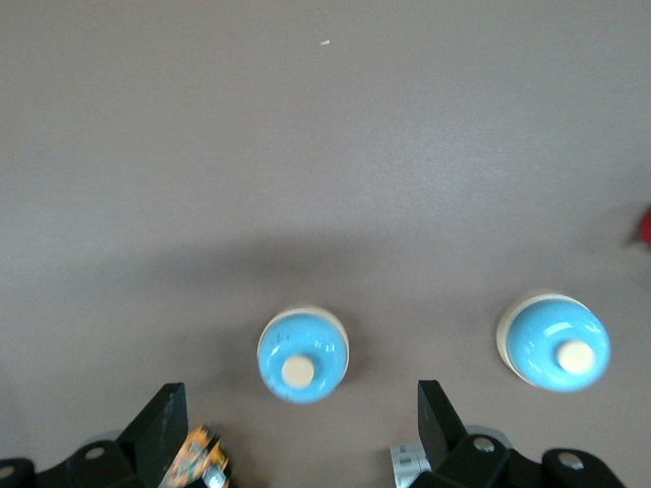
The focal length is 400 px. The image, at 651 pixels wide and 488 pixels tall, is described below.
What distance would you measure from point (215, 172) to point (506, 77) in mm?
206

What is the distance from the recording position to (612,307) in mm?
264

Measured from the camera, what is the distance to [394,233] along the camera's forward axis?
270 millimetres

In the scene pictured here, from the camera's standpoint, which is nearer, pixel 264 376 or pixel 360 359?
pixel 264 376

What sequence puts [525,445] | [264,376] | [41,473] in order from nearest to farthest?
1. [41,473]
2. [264,376]
3. [525,445]

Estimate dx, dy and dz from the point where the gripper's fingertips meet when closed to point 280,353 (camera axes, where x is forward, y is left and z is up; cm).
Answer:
(8.1, 1.9, -0.7)

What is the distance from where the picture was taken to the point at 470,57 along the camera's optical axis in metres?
0.258

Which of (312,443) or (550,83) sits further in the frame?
(312,443)

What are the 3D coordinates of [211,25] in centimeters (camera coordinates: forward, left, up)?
(26.8, 8.0, 15.1)

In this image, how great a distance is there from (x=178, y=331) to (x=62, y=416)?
11.6cm

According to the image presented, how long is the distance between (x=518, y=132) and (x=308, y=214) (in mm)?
150

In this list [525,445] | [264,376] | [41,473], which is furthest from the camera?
[525,445]

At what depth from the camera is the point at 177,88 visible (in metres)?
0.273

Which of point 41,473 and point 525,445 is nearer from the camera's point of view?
point 41,473

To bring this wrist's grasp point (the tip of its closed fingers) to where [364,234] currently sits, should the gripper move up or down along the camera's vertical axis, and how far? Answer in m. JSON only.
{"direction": "up", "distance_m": 0.068}

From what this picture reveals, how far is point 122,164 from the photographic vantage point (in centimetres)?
28.0

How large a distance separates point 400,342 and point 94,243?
23.3 cm

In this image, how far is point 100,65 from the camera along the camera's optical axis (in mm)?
276

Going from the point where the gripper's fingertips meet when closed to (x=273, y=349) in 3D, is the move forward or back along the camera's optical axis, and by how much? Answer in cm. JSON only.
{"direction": "forward", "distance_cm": 8.4}

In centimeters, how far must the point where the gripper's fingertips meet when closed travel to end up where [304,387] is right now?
8.6

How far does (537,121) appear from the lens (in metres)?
0.258

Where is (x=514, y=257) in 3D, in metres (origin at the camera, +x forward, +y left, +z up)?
(0.266, -0.127, -0.008)

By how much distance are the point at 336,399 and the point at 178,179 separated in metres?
0.193

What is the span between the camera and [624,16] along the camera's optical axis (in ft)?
0.817

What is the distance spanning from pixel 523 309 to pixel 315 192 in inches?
6.24

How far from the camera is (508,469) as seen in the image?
9.7cm

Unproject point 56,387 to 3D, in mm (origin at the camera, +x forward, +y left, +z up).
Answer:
(297, 207, -108)
